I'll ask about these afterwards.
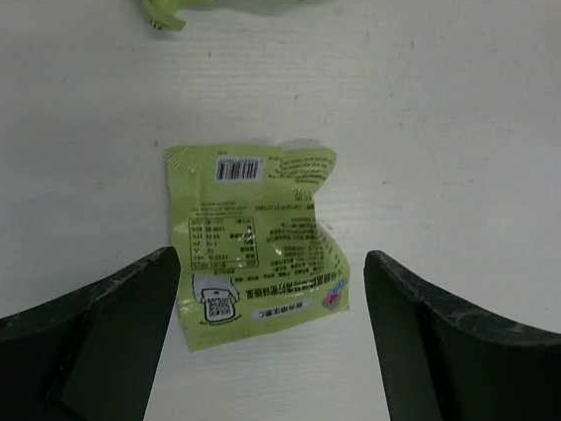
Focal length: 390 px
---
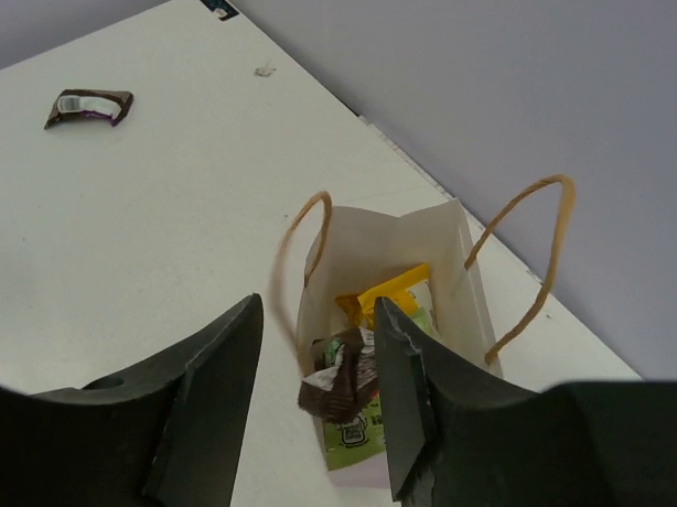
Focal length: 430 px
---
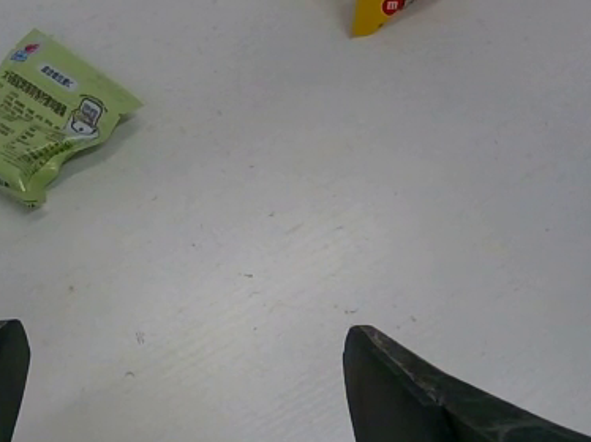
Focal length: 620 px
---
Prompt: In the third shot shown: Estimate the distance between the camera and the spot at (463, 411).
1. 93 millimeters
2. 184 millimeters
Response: 1

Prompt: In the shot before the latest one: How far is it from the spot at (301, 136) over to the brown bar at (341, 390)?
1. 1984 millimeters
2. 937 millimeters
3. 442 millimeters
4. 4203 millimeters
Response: 3

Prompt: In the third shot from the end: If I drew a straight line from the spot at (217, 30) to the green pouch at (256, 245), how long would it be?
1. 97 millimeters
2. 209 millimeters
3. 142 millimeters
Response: 1

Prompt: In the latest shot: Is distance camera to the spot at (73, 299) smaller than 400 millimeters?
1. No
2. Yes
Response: 2

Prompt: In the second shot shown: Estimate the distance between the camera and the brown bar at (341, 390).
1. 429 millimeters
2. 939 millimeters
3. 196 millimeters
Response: 3

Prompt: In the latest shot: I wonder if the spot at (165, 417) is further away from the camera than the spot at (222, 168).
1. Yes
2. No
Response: 2

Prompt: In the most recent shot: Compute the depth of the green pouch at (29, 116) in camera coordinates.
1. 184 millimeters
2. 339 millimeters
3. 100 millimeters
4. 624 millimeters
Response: 2

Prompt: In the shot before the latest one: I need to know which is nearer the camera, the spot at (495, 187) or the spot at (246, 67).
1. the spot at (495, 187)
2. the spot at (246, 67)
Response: 1

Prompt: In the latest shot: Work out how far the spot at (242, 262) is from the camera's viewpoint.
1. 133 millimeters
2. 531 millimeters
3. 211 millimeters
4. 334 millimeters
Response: 4

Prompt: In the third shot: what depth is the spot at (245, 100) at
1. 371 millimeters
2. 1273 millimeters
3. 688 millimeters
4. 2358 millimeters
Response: 1

